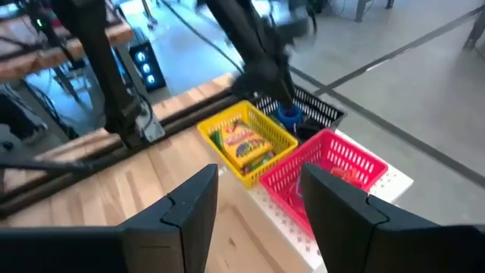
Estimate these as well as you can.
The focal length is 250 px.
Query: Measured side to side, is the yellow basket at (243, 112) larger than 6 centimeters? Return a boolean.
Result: True
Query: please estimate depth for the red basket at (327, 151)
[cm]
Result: 42.0
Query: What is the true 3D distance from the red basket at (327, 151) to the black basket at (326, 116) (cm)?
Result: 8.1
